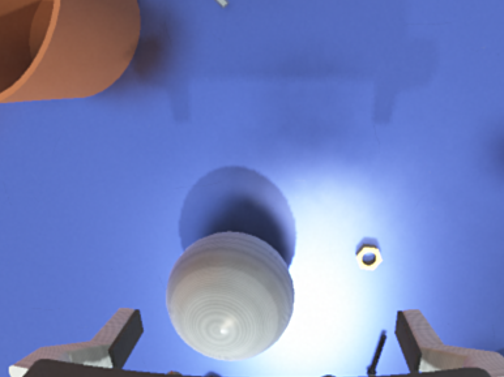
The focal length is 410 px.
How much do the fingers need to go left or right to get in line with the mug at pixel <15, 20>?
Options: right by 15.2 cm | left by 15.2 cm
left by 15.2 cm

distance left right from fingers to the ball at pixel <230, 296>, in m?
left by 0.018 m

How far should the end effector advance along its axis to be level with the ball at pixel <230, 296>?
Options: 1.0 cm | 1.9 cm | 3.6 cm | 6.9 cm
3.6 cm

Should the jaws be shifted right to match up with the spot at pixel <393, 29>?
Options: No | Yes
Yes

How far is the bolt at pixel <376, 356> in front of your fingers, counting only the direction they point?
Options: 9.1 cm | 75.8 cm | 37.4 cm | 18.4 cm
9.1 cm

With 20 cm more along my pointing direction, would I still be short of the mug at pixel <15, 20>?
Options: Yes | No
No

